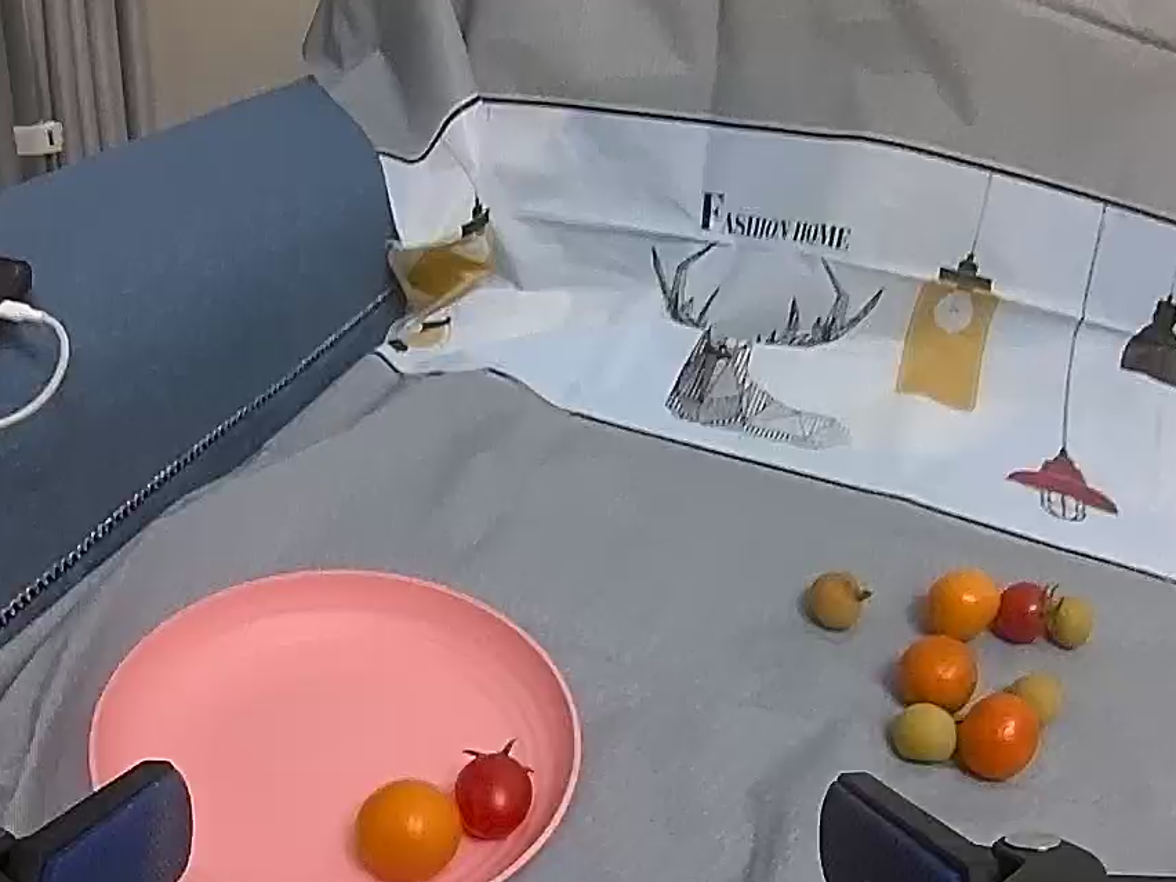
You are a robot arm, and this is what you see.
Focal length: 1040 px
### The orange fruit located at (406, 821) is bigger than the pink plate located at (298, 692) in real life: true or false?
false

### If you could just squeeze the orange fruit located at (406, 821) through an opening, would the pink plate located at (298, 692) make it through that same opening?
no

